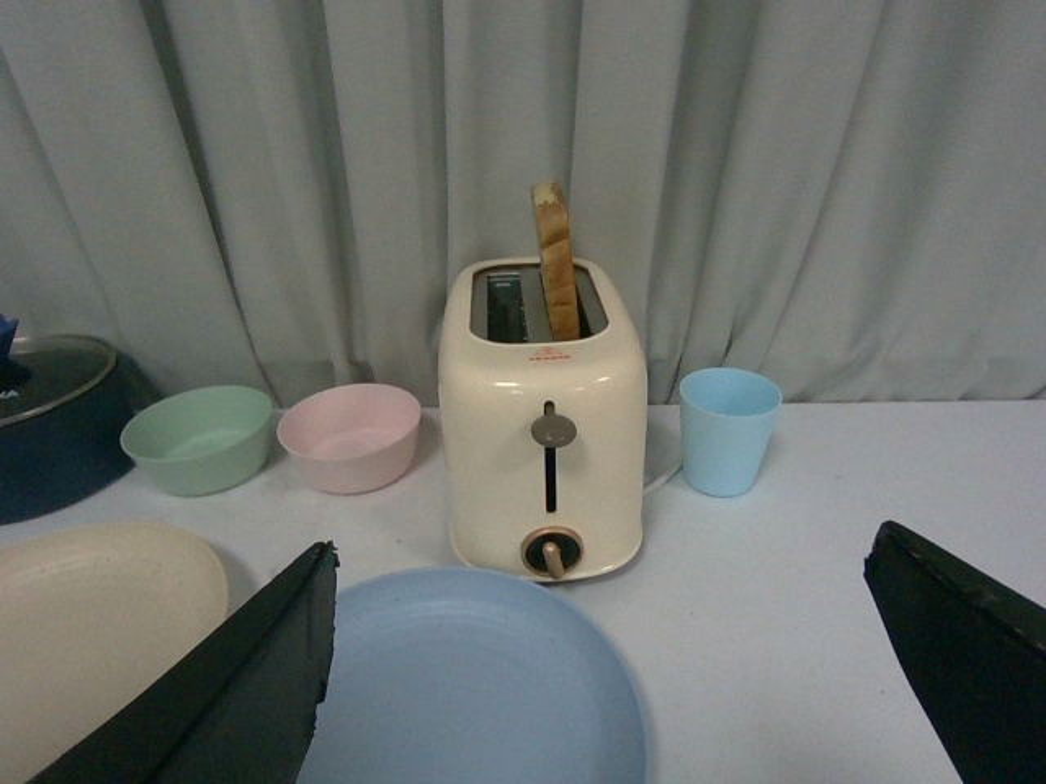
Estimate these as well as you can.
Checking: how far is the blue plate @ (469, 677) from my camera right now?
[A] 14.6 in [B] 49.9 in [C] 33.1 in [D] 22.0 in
[A] 14.6 in
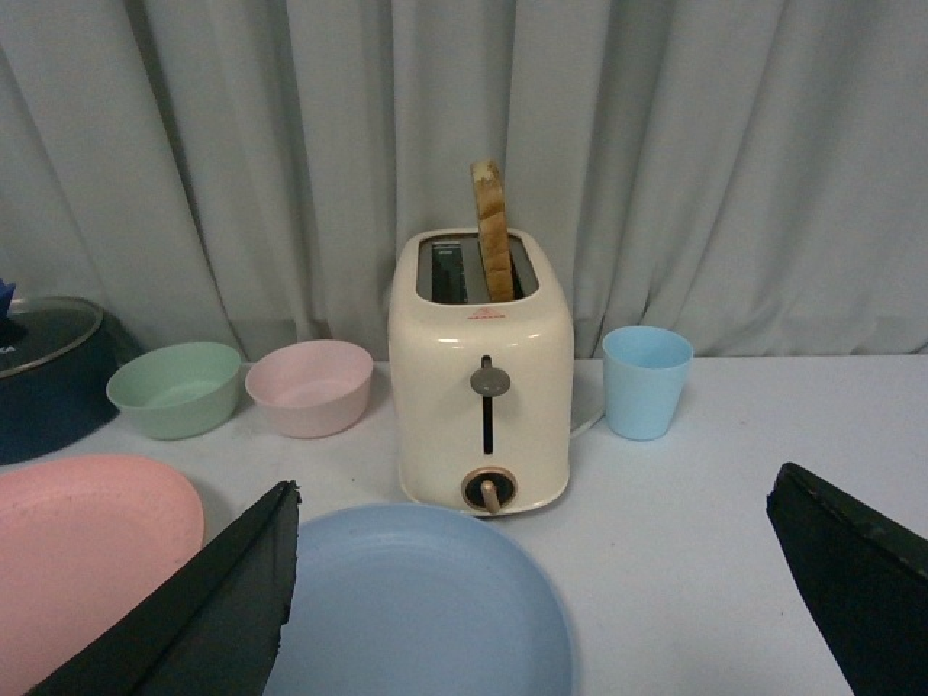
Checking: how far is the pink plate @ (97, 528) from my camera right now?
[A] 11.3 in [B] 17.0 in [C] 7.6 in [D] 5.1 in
[B] 17.0 in
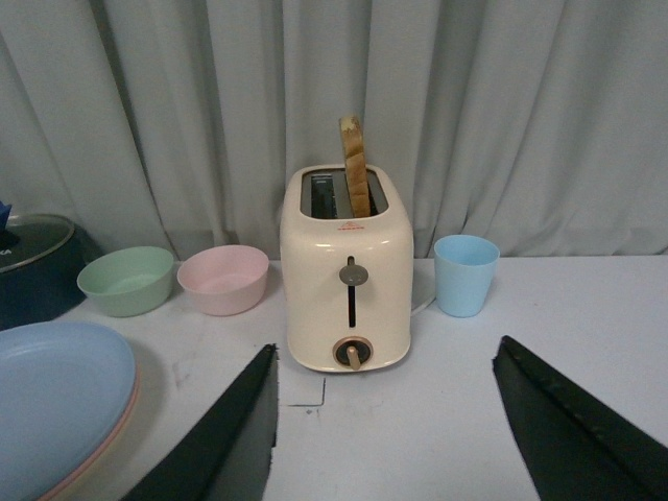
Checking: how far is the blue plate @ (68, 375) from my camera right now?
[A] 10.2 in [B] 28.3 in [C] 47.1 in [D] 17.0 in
[D] 17.0 in
